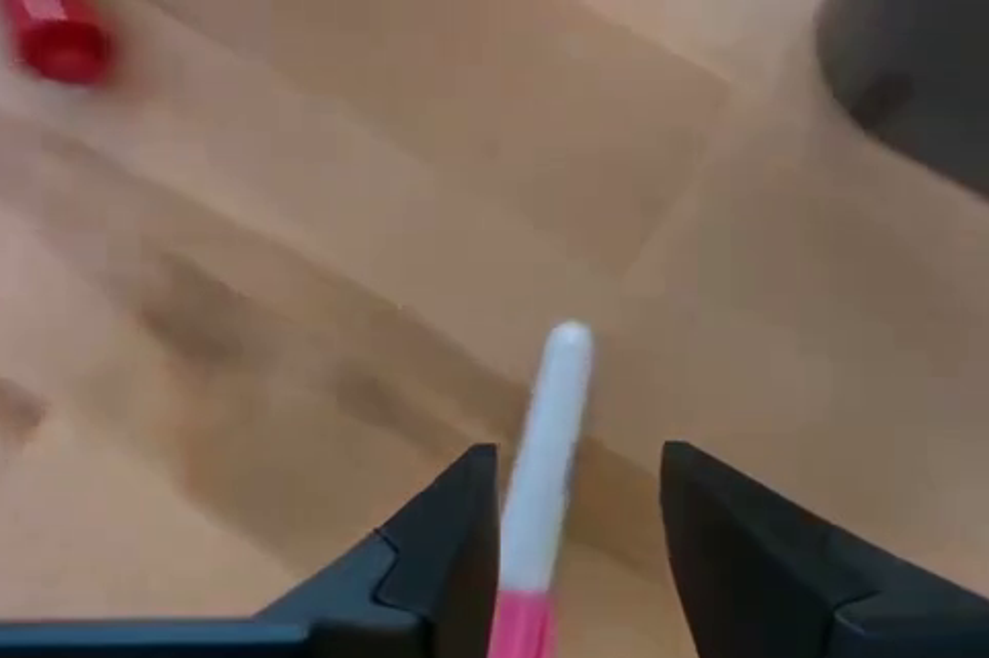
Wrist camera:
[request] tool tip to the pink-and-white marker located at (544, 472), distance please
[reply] My estimate: 24 millimeters.
